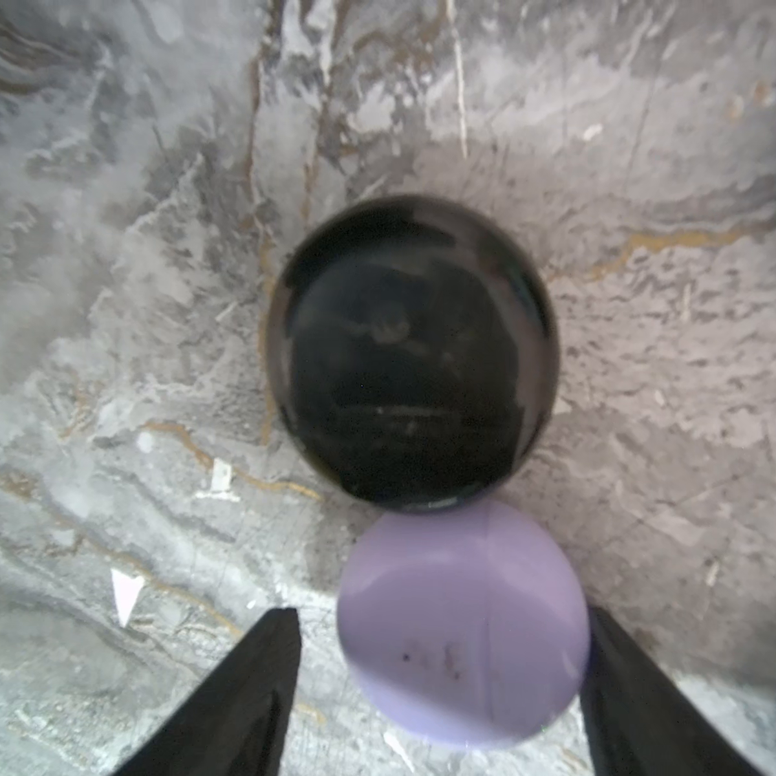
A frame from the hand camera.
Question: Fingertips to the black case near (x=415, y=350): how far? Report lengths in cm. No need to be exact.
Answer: 6 centimetres

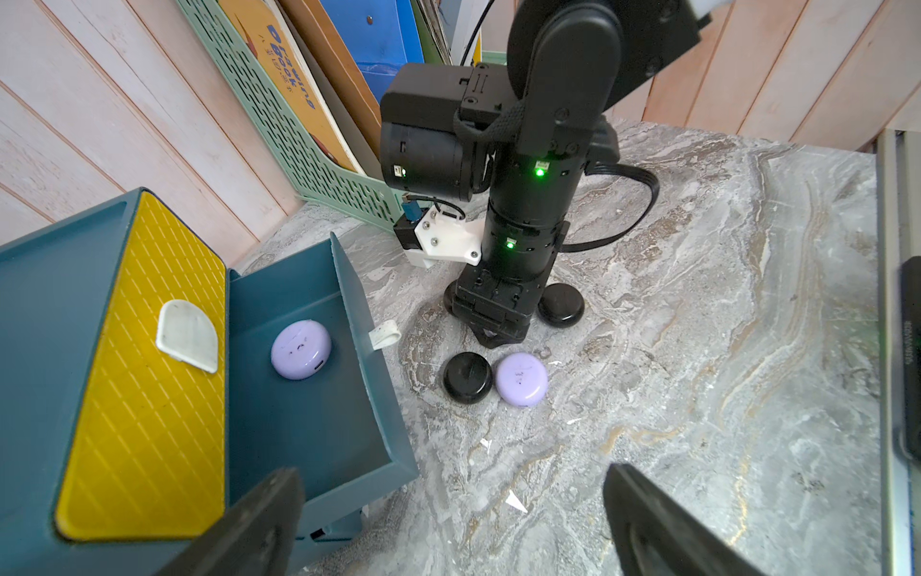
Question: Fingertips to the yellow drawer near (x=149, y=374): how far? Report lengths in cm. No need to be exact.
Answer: 15 centimetres

